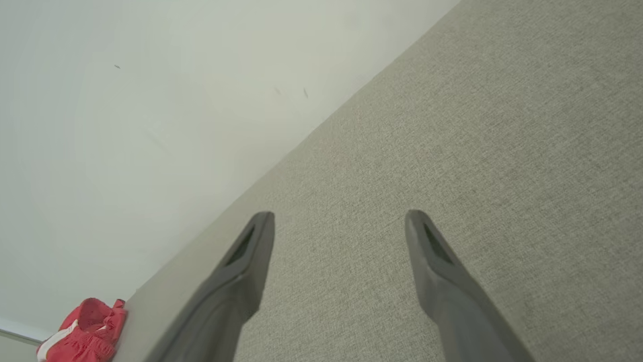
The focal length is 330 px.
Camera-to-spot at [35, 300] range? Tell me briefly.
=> Somewhere near 0.88m.
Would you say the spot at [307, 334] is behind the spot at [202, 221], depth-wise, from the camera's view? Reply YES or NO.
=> NO
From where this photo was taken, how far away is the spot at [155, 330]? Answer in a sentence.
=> It's roughly 0.41m from the lens.
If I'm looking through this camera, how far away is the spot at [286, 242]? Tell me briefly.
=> Looks like 0.31m.
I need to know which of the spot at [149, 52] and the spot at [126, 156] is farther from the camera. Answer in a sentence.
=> I'd go with the spot at [126, 156].
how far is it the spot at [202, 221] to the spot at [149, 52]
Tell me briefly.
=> approx 0.36m
